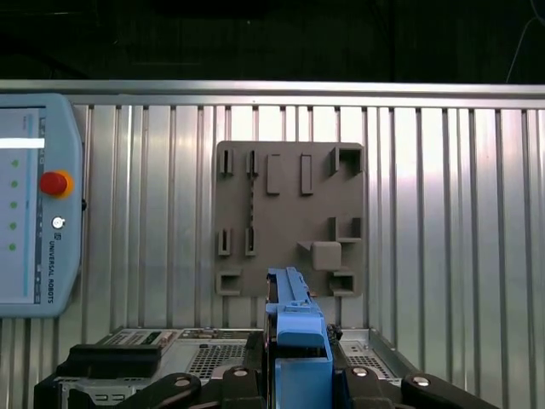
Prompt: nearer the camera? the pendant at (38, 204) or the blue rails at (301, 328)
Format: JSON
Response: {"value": "blue rails"}

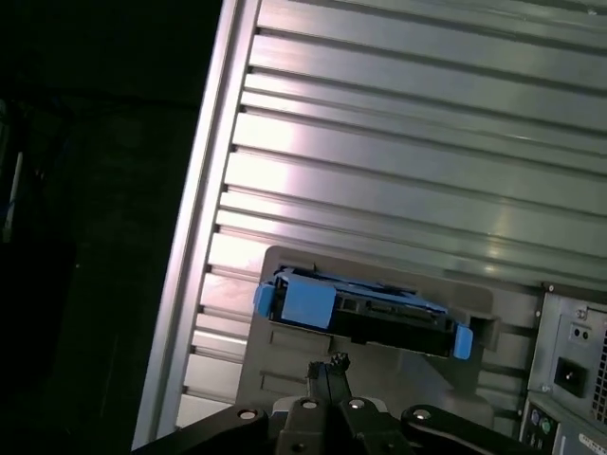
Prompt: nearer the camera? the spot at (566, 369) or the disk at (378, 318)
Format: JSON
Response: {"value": "disk at (378, 318)"}

